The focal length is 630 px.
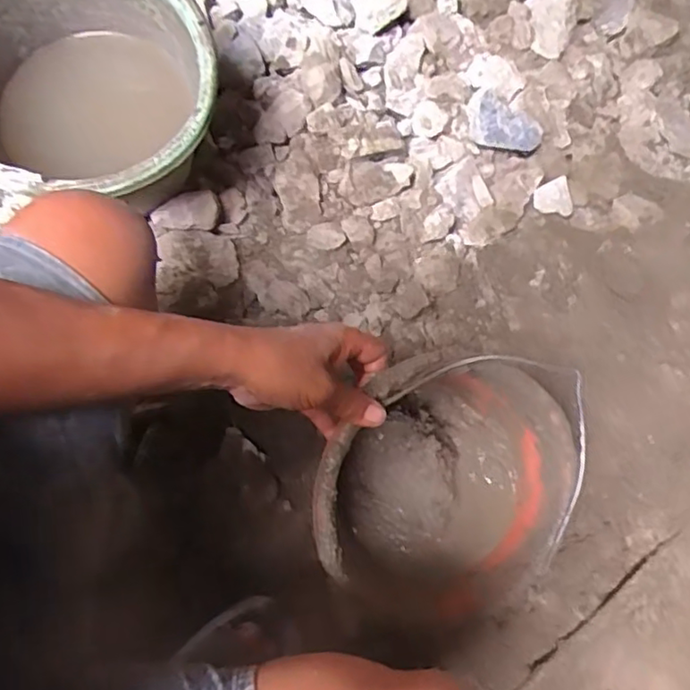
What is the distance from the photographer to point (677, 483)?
695 millimetres

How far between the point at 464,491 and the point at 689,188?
551 mm

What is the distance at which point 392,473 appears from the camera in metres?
0.642

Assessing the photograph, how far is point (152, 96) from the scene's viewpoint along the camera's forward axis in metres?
0.847

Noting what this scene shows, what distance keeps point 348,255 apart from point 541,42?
17.83 inches

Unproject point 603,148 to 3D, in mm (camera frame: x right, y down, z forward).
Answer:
(373, -282, 909)

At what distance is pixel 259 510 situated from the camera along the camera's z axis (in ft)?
2.266

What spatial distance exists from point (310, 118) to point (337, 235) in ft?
0.595

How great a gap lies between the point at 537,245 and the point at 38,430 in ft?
2.078

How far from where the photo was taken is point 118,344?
0.427 meters

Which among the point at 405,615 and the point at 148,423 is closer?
the point at 405,615

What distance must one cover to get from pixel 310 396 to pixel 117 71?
0.593 meters

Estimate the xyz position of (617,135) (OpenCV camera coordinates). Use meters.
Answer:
(0.399, -0.306, 0.925)

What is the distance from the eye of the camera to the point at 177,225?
2.590 ft

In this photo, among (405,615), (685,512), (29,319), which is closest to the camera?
(29,319)

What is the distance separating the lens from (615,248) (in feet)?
2.675

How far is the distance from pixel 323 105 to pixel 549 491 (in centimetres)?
60.3

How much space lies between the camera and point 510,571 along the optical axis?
0.583 meters

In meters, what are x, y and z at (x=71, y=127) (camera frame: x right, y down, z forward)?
(-0.361, -0.286, 0.839)

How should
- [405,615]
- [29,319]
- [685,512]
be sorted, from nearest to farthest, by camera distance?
[29,319], [405,615], [685,512]

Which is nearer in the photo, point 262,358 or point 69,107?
point 262,358

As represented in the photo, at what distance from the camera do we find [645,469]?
2.317 ft

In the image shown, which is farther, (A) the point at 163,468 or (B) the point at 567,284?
(B) the point at 567,284
